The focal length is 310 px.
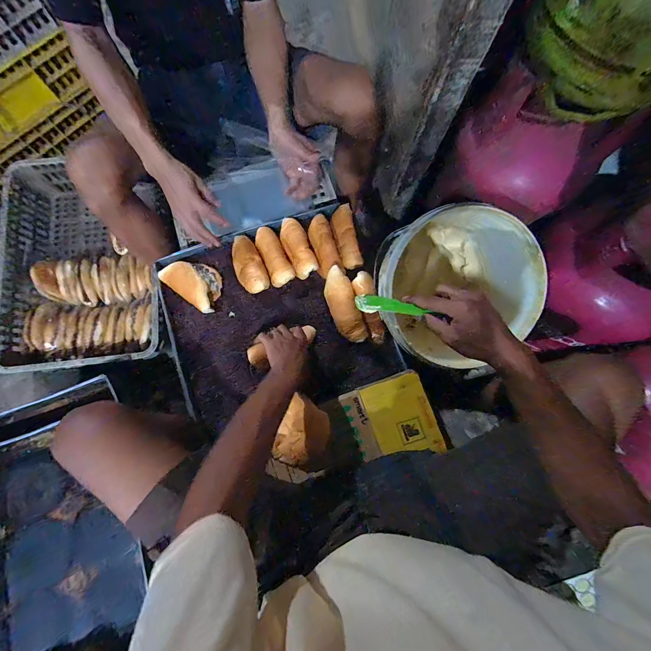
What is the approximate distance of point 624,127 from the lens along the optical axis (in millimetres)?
410

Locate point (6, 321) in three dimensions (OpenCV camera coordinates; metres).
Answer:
(-0.861, -0.011, 0.825)

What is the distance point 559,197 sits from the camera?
1.903ft

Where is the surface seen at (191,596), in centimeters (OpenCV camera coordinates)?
(-10.3, 20.8, 23.3)

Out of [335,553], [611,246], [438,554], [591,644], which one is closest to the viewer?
[591,644]

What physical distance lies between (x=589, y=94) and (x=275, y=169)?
602 mm

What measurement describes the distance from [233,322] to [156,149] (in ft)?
1.131

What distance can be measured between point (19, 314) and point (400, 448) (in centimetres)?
104.9

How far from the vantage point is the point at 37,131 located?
92.4 centimetres

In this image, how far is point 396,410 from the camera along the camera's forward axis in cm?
61.4

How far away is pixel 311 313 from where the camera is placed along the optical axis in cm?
65.1

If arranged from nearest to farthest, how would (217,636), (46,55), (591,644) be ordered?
(217,636) → (591,644) → (46,55)

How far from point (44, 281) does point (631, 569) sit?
1.296 meters

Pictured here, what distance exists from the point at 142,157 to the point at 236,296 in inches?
11.90

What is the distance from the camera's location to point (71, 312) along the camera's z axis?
0.869m

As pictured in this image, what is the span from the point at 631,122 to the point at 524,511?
566 mm

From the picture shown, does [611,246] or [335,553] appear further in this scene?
[611,246]

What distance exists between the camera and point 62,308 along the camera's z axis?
0.869m

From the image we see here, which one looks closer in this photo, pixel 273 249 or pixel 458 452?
pixel 458 452

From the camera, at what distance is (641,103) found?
1.217 feet

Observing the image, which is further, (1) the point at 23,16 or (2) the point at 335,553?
(1) the point at 23,16

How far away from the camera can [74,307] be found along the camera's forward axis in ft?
2.865

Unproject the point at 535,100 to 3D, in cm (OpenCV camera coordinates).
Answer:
(35.2, -37.8, 51.3)
